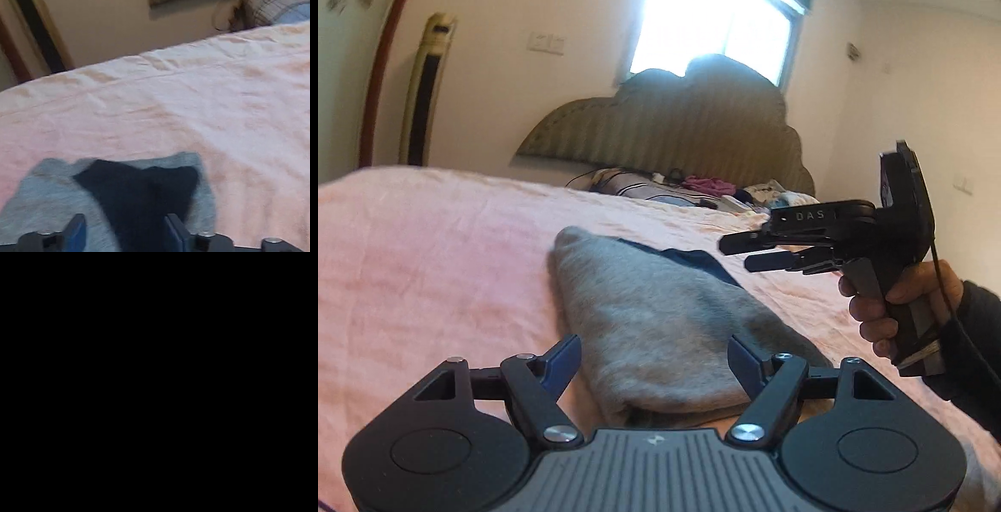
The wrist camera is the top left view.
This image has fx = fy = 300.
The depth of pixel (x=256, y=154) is 0.267 meters.
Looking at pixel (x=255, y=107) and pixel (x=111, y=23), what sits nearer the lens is pixel (x=255, y=107).
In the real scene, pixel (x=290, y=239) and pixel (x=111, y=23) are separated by 1.262 meters, point to point.
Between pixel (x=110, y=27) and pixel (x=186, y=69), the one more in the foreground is pixel (x=186, y=69).
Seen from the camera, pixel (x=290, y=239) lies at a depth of 0.182 meters.
